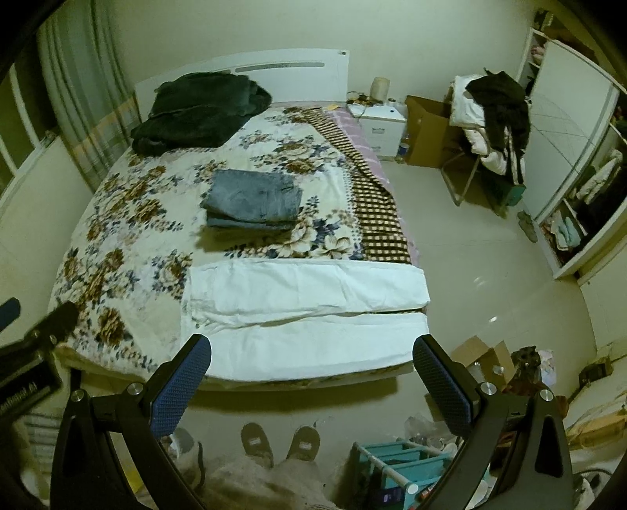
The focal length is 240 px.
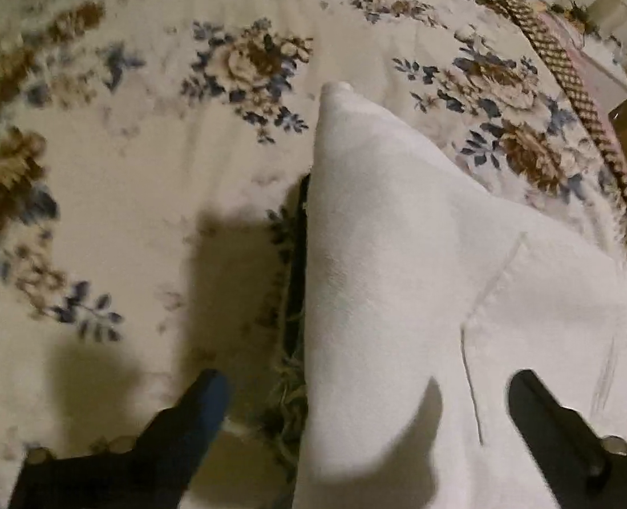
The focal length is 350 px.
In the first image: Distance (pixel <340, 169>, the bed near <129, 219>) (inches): 44
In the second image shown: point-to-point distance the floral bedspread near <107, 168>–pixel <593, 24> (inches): 75
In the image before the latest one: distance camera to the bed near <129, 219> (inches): 37
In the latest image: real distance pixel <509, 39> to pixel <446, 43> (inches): 10
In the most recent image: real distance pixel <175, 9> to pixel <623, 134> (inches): 75
